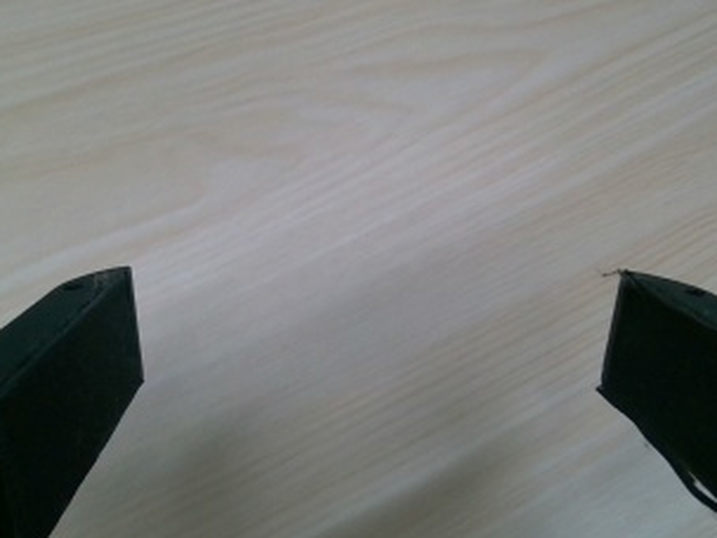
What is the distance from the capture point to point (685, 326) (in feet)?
0.256

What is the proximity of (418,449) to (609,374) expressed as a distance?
4.5 centimetres

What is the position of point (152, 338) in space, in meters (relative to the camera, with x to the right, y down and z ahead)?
(-0.052, 0.017, 0.125)

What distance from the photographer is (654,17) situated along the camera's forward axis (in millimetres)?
198

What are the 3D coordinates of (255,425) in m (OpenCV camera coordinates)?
(-0.024, 0.037, 0.118)

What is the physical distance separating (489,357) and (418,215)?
0.145 ft

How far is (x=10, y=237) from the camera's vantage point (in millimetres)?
134

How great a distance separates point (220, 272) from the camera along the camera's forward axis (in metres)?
0.135

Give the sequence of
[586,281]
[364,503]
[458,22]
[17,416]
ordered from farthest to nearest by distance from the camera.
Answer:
[458,22] → [586,281] → [364,503] → [17,416]

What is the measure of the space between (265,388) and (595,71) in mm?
155

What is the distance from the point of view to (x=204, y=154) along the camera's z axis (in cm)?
15.2

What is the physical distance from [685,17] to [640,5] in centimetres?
1.7

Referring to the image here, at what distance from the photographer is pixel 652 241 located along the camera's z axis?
15.0 centimetres

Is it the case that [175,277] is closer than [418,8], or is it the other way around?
[175,277]

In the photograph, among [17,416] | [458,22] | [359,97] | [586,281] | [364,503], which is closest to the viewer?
[17,416]

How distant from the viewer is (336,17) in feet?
0.612

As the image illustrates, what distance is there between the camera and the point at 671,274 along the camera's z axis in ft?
0.476

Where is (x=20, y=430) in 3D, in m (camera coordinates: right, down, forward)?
(-0.041, 0.020, 0.060)

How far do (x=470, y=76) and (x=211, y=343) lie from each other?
0.124 meters

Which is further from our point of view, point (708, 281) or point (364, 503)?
point (708, 281)

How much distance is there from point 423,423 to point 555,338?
4.1cm

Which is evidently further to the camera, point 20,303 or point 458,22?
point 458,22

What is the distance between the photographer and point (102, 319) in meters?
0.078
